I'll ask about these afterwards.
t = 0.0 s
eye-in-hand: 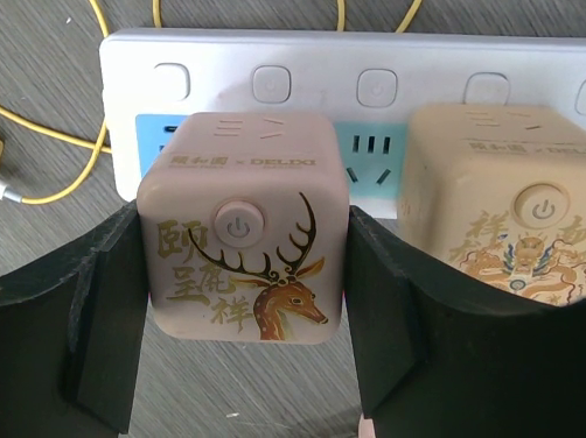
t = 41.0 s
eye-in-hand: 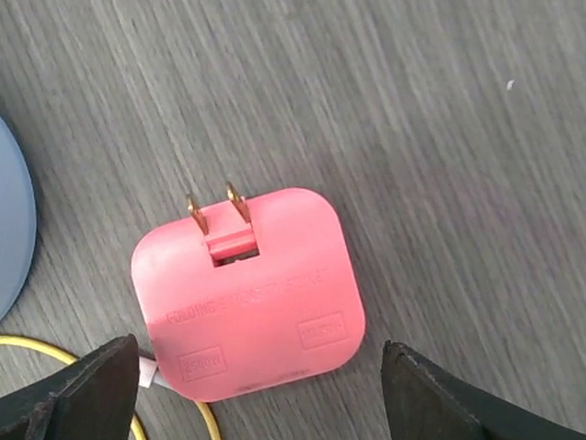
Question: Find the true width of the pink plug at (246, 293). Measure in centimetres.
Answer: 6.3 cm

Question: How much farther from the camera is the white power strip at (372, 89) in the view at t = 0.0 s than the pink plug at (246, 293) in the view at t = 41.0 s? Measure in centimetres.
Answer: 3.3 cm

